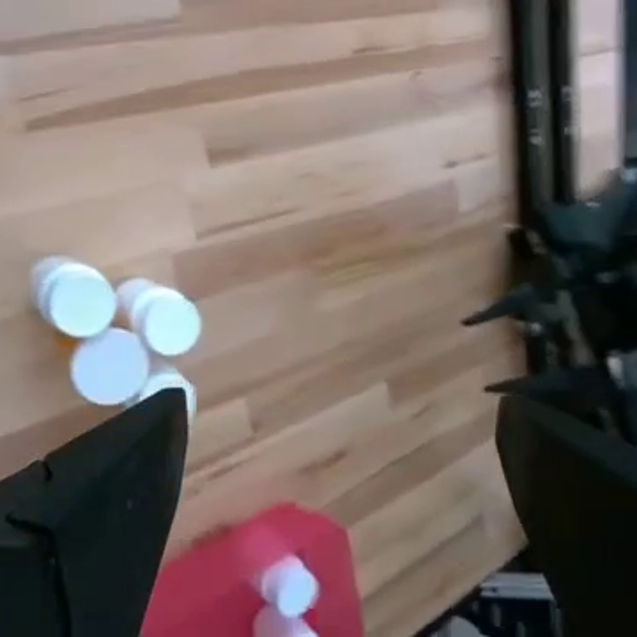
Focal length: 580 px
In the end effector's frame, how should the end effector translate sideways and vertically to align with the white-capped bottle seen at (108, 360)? 0.122 metres left, 0.078 metres down.
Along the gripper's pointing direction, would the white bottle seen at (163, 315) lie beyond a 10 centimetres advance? Yes.
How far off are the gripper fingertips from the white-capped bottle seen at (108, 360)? 0.253 metres.
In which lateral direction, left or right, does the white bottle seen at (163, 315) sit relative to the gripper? Left.
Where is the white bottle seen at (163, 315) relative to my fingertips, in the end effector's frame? 0.092 metres left, 0.056 metres down, 0.225 metres forward.
